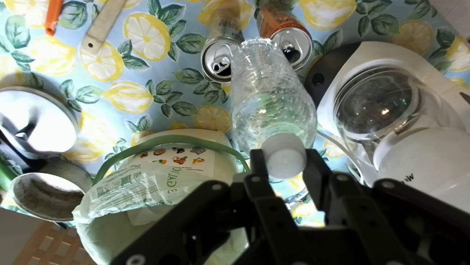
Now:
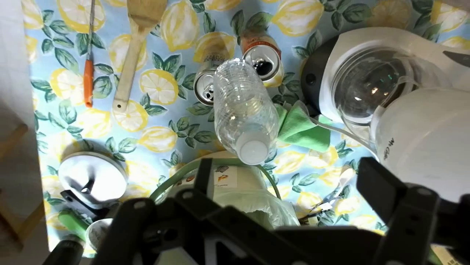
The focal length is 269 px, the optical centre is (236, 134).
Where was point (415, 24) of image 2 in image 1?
[431, 55]
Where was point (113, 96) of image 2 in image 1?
[86, 30]
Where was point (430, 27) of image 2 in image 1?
[442, 62]
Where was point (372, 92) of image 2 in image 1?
[382, 112]
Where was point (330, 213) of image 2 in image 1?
hidden
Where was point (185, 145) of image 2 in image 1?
[159, 112]
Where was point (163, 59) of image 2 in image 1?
[162, 6]
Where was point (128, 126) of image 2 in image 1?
[95, 72]
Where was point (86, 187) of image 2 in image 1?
[24, 131]
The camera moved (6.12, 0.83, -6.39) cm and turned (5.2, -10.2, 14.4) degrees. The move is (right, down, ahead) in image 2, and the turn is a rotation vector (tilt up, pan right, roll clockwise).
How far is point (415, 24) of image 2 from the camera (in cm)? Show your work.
Match in image 1: (431, 55)
Lens distortion: small
Corrected for the turn = (431, 55) rotated by (-5.2, 10.2, -14.4) degrees = (479, 13)
Disparity in x = 479 - 415 = 64 px
Pixels from centre = 479 - 236 = 243 px
Depth = (focal length · move right - pixels from centre · move ahead) / disparity = (269 · 6.12 - 243 · (-6.39)) / 64 = (1646.28 - (-1552.77)) / 64 = 3199.05 / 64 = 50.0 cm
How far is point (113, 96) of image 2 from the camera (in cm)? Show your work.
Match in image 1: (86, 30)
Lens distortion: small
Corrected for the turn = (86, 30) rotated by (-5.2, 10.2, -14.4) degrees = (130, 94)
Disparity in x = 130 - 113 = 17 px
Pixels from centre = 130 - 236 = -106 px
Depth = (focal length · move right - pixels from centre · move ahead) / disparity = (269 · 6.12 - (-106) · (-6.39)) / 17 = (1646.28 - 677.34) / 17 = 968.94 / 17 = 57.0 cm
